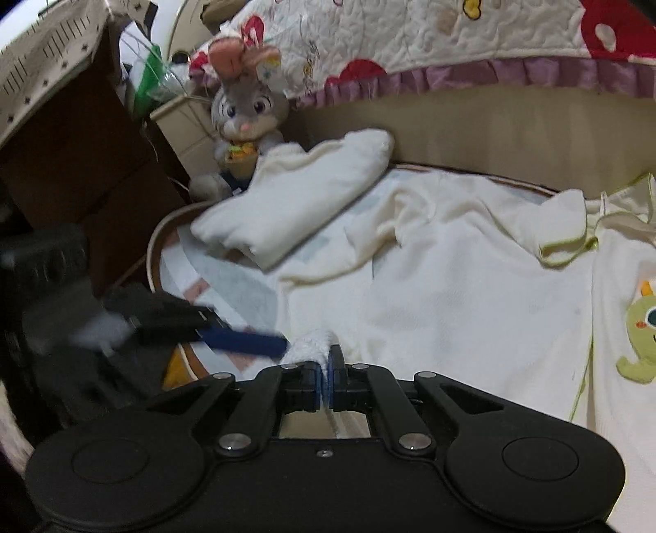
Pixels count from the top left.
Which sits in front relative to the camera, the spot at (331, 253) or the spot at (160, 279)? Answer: spot at (331, 253)
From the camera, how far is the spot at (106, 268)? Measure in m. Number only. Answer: 0.606
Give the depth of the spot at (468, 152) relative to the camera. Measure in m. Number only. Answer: 0.481
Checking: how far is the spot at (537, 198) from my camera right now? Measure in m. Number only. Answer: 0.385
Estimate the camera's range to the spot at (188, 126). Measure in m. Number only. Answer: 0.788
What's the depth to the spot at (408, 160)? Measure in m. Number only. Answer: 0.613
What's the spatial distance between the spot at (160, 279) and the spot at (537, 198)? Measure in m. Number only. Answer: 0.755
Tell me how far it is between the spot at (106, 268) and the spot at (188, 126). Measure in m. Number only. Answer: 0.499
